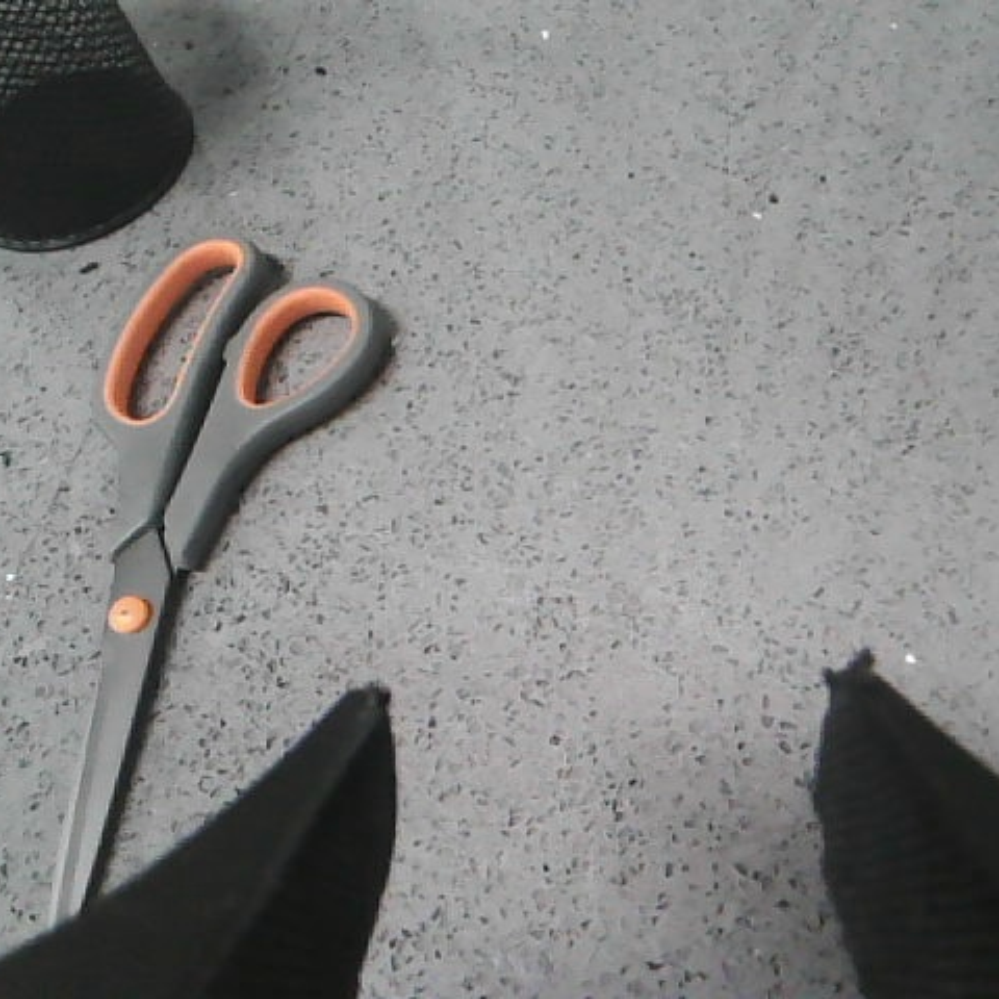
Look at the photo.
[request] The scissors right of the gripper?
[1] No
[2] Yes
[reply] 1
[request] What advance is still needed to bring the fingertips level with the scissors?
[1] 959 mm
[2] 165 mm
[3] 297 mm
[4] 534 mm
[reply] 2
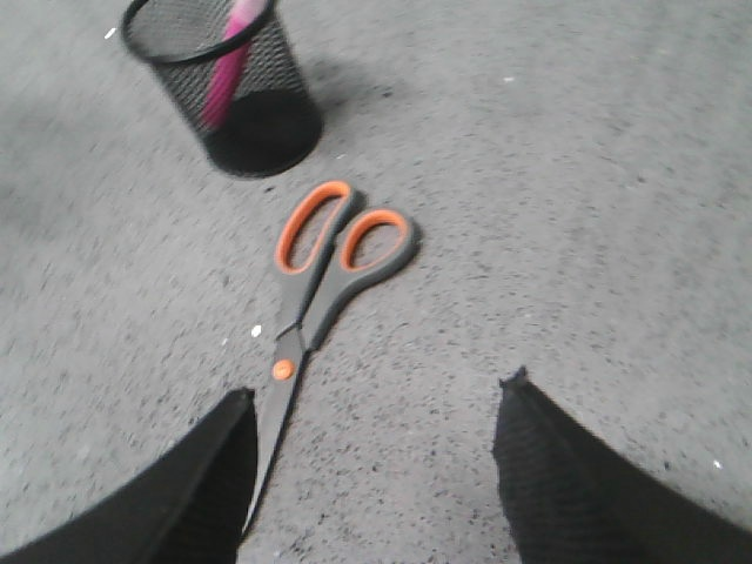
[request] The scissors right of the gripper?
[1] No
[2] Yes
[reply] 1
[request] What advance is still needed to bring the fingertips level with the scissors?
[1] 87 mm
[2] 185 mm
[reply] 2
